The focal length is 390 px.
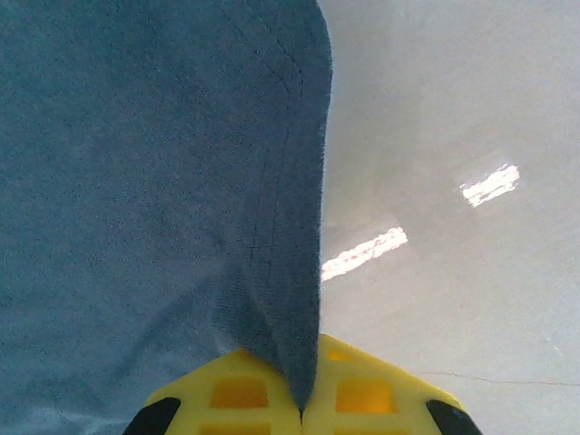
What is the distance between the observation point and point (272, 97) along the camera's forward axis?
105mm

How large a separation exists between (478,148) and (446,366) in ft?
0.275

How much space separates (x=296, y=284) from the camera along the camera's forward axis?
8.2 cm

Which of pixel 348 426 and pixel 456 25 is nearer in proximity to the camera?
pixel 348 426

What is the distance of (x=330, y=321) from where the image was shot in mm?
136

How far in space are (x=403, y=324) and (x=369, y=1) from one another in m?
0.101

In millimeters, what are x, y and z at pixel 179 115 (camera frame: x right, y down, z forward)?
(-32, -30, 113)

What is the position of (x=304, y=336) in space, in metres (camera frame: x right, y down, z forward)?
(0.003, 0.023, 0.075)

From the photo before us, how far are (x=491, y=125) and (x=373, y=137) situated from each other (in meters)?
0.031

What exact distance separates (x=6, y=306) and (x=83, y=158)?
0.249ft

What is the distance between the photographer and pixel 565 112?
0.317 feet

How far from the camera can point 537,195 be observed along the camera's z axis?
0.108 m

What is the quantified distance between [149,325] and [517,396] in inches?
5.69

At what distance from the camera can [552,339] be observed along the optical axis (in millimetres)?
131

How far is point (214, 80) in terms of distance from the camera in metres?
0.107

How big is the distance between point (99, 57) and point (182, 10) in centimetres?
2.8

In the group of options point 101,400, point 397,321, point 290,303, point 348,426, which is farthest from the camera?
point 101,400

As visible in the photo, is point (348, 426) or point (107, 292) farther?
point (107, 292)

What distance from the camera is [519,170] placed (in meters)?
0.105

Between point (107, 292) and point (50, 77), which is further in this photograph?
point (107, 292)

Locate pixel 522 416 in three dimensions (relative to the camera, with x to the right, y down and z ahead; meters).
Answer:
(0.093, 0.079, 0.150)

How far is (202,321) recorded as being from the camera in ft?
0.459

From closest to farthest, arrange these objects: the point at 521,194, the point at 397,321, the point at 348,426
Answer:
the point at 348,426 → the point at 521,194 → the point at 397,321
